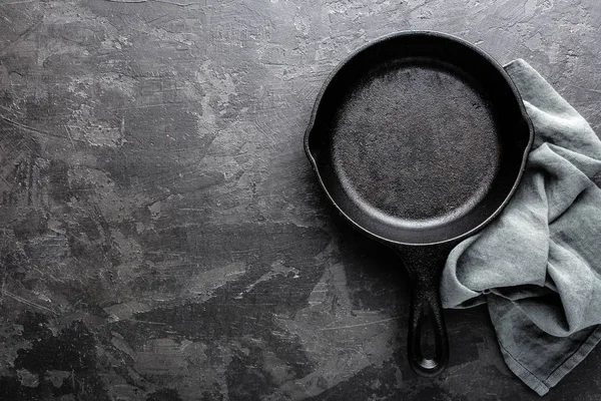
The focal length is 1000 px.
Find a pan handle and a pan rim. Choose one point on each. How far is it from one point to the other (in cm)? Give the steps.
Pan handle: at (426, 308), depth ≈ 93.6 cm
Pan rim: at (480, 54), depth ≈ 93.8 cm
Gap in the image plane ≈ 24.3 cm
Depth gap = 93.8 - 93.6 = 0.2 cm
Straight-line distance = √(gap in the image plane² + depth gap²) = √(24.3² + 0.2²) = 24.3 cm
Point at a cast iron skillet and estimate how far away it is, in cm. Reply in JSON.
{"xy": [419, 155], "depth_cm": 96.9}
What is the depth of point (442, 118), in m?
0.97
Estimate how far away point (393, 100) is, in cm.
97.8
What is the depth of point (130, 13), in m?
1.00
